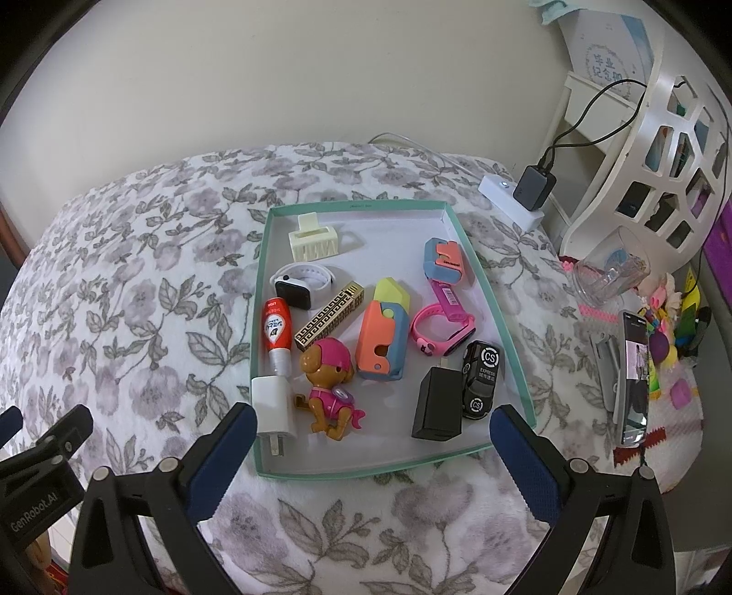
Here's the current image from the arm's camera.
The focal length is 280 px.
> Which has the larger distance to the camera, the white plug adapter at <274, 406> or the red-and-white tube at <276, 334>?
It's the red-and-white tube.
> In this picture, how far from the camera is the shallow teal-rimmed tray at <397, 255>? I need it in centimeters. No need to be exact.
The depth is 31 centimeters.
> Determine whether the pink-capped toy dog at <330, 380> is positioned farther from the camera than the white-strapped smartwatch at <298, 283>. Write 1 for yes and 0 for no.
0
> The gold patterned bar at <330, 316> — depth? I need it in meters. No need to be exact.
Estimated at 0.24 meters.
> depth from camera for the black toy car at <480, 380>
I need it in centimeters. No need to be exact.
Close to 21 centimeters.
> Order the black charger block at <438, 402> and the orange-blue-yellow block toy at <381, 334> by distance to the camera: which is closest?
It's the black charger block.
